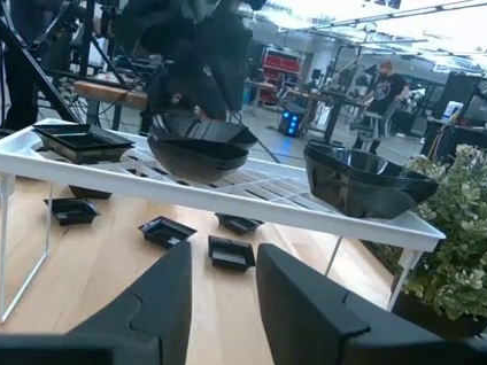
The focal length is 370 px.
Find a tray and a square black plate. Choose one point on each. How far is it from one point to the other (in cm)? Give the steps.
Tray: at (230, 253), depth ≈ 49.7 cm
Square black plate: at (163, 231), depth ≈ 51.5 cm
Offset in the image plane ≈ 9.4 cm
Depth offset = 51.5 - 49.7 = 1.8 cm
Distance = sqrt(offset in the image plane^2 + depth offset^2) = sqrt(9.4^2 + 1.8^2) = 9.6 cm
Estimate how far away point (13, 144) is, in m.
0.27
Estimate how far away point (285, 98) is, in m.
4.14
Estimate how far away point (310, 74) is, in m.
4.05
